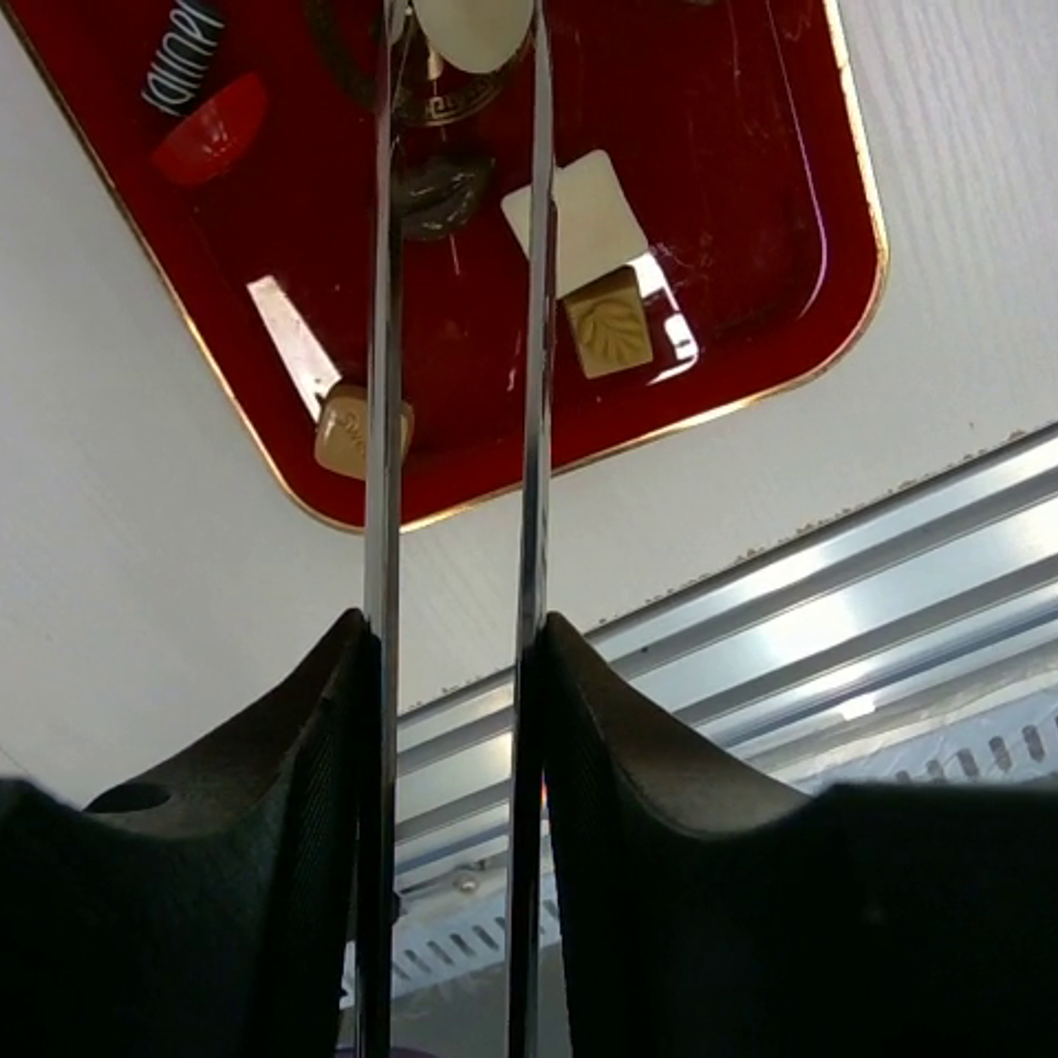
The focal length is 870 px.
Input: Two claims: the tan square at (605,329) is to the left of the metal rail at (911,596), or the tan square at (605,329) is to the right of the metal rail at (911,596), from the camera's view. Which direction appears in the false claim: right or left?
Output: right
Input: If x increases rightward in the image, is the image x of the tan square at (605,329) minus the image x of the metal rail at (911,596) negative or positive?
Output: negative
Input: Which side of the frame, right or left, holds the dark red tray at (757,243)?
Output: right
